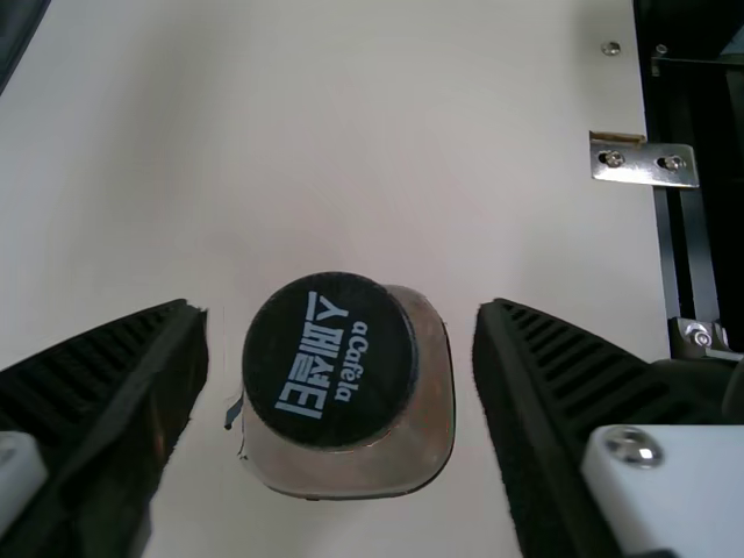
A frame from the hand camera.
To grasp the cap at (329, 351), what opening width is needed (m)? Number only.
0.036

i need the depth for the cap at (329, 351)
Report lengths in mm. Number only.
96

